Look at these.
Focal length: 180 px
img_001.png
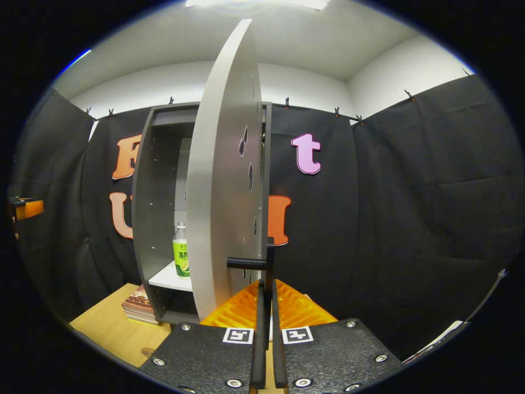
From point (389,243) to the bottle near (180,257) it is 1050 mm.
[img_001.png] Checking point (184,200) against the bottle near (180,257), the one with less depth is the bottle near (180,257).
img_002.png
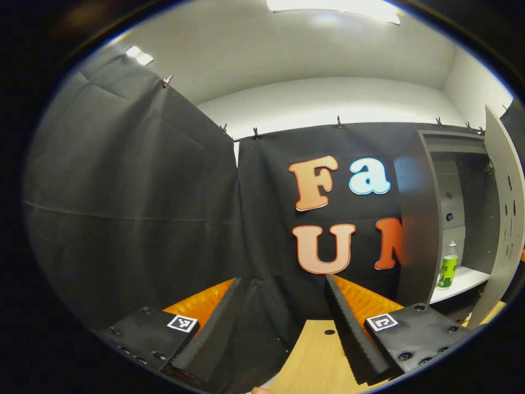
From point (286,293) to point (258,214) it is 611 mm.
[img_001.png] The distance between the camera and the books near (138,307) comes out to 439 mm.
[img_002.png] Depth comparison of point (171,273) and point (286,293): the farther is point (286,293).
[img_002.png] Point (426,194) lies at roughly 367 mm from the camera.
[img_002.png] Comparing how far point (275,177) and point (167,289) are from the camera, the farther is point (275,177).
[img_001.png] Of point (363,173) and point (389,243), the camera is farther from point (363,173).
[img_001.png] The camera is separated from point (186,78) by 1475 mm.
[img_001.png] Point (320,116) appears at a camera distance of 1131 mm.
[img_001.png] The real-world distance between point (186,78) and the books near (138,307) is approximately 2376 mm.
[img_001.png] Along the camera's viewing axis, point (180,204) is 729 mm out.
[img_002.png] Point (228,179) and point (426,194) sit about 958 mm from each other.
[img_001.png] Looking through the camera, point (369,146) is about 1060 mm away.
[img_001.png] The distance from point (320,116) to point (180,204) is 1140 mm.
